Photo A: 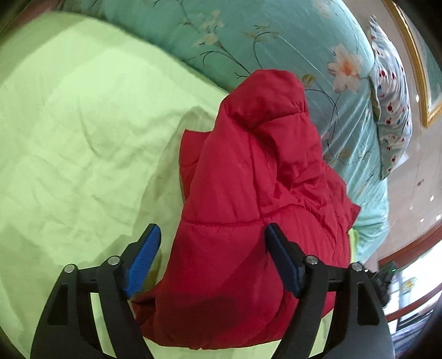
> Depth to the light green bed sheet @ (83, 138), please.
12.3 cm
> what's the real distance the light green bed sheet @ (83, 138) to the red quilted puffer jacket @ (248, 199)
15.7 cm
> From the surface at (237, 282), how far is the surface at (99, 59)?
28.6 cm
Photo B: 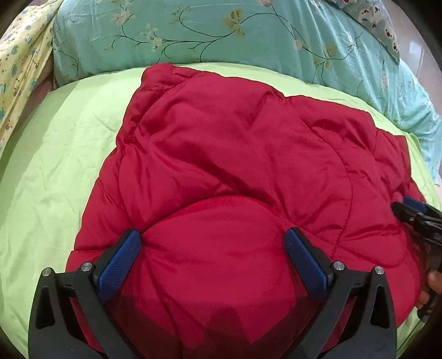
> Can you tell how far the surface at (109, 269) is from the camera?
6.5 cm
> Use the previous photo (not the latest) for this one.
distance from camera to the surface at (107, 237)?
11.5 cm
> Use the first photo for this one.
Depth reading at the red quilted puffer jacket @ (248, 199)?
11.6 cm
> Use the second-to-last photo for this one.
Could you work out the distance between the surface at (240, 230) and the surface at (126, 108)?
16.8 cm
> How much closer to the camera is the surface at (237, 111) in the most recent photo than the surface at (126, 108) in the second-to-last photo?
3.2 cm
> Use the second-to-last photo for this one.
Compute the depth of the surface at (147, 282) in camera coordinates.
12.3 cm
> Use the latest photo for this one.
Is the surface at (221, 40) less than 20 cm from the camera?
no
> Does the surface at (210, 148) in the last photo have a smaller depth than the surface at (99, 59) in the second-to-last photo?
yes
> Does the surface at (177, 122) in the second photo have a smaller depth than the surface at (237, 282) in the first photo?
no
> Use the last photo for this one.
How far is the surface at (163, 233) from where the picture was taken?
10.5 cm
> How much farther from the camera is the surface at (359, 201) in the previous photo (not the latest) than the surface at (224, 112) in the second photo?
42.1 cm
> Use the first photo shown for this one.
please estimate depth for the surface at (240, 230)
10.8 cm
